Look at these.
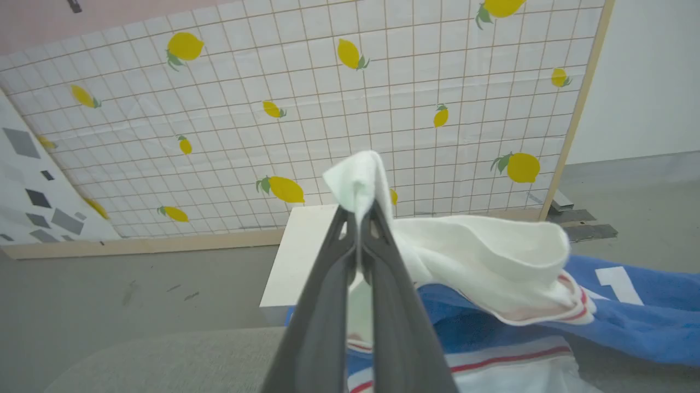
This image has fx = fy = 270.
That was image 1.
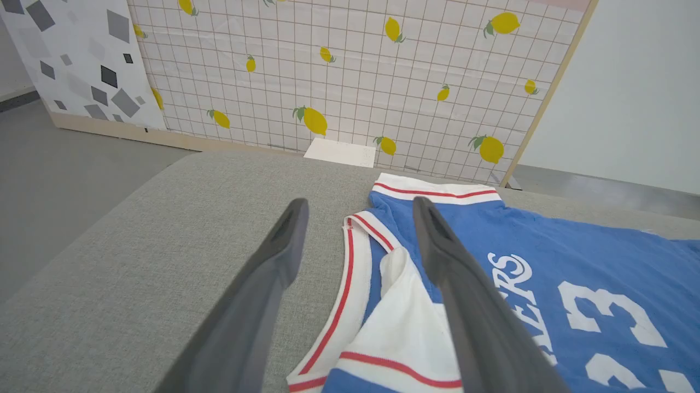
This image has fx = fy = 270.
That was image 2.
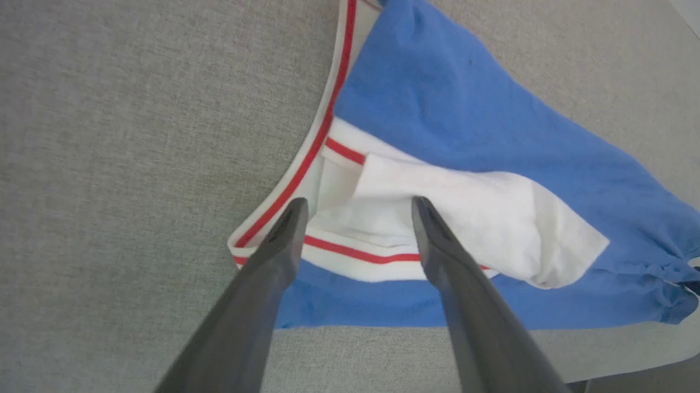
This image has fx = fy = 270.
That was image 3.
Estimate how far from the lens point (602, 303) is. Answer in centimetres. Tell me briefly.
The depth is 22.1 centimetres.
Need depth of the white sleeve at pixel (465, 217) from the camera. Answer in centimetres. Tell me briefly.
Its depth is about 12.8 centimetres.
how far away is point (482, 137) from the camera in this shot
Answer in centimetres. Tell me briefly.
It's about 15.1 centimetres away.
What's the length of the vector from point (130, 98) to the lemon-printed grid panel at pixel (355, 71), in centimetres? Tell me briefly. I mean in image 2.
It's about 84.7 centimetres.
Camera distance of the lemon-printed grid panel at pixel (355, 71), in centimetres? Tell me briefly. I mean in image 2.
About 79.4 centimetres from the camera.
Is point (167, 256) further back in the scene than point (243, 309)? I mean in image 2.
yes
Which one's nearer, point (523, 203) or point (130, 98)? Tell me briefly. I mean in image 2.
Point (523, 203) is nearer the lens.
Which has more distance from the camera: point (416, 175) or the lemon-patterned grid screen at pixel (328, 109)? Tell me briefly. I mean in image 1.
Point (416, 175) is further.
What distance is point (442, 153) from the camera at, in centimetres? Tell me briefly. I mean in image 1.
Roughly 62.8 centimetres.
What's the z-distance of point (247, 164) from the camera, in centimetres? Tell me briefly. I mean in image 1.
Maybe 66.0 centimetres.
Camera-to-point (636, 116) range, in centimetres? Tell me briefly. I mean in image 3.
The camera is 23.1 centimetres from point (636, 116).
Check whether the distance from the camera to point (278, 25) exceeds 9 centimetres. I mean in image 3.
yes
